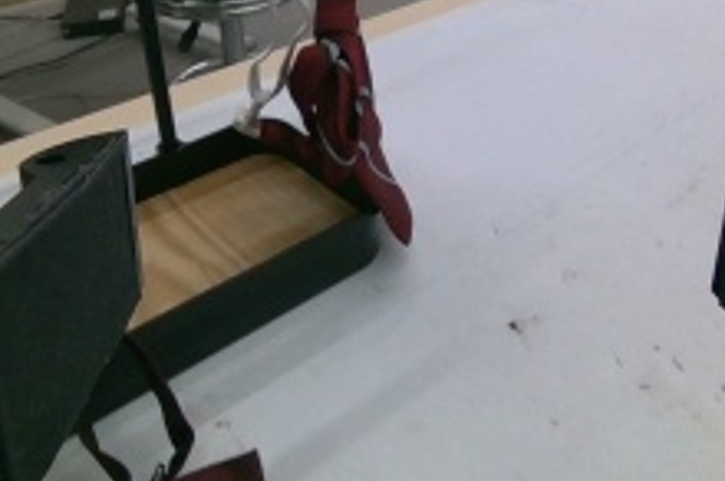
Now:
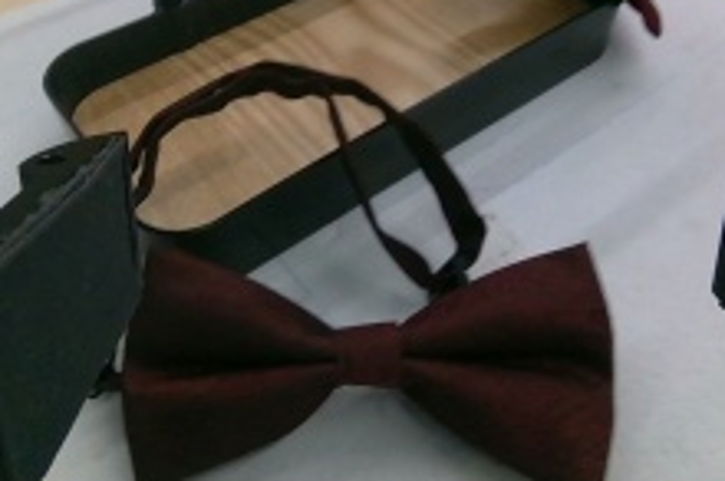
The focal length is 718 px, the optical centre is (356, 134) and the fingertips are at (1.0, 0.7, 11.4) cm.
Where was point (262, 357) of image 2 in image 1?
out of view
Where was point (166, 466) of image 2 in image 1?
out of view
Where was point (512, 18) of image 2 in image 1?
[290, 228]
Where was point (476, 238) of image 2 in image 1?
[184, 450]
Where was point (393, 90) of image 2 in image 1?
[160, 302]
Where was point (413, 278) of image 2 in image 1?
out of view
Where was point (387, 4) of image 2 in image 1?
[182, 220]
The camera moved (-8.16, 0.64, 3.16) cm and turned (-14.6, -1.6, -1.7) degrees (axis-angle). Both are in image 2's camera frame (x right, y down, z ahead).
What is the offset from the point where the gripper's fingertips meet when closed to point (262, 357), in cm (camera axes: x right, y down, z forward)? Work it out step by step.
Match in image 1: out of view, so can't triangulate
Depth ≈ 17.2 cm
Right of the camera = (x − centre x) × depth / focal length = (262 − 356) × 17.2 / 718 = -2.3 cm
Down from the camera = (y − centre y) × depth / focal length = (357 − 134) × 17.2 / 718 = 5.3 cm
From the fingertips = (right, down, depth) − fingertips = (-2.3, 5.3, 17.2) − (1.0, 0.7, 11.4) = (-3.3, 4.6, 5.8) cm
Between the fingers? no
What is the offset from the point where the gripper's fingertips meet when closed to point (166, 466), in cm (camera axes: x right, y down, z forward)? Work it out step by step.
Match in image 1: out of view, so can't triangulate
Depth ≈ 17.0 cm
Right of the camera = (x − centre x) × depth / focal length = (166 − 356) × 17.0 / 718 = -4.5 cm
Down from the camera = (y − centre y) × depth / focal length = (466 − 134) × 17.0 / 718 = 7.9 cm
From the fingertips = (right, down, depth) − fingertips = (-4.5, 7.9, 17.0) − (1.0, 0.7, 11.4) = (-5.5, 7.2, 5.6) cm
Between the fingers? no
